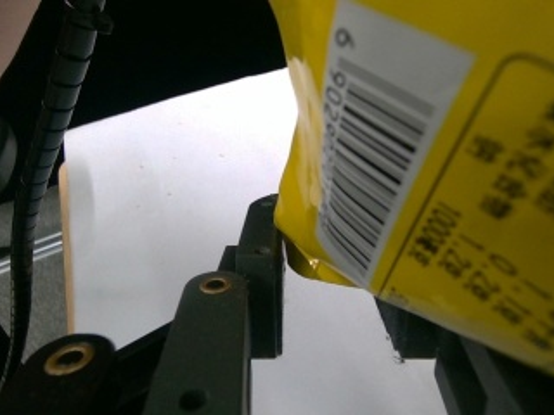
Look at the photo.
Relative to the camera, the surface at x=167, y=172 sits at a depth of 0.297 m.
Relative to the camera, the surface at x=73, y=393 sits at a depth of 0.055 m.
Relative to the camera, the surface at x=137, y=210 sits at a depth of 0.273 m.
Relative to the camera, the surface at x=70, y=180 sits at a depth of 0.307 m.
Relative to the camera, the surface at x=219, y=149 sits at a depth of 0.307 m.
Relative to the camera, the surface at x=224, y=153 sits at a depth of 0.304 m.
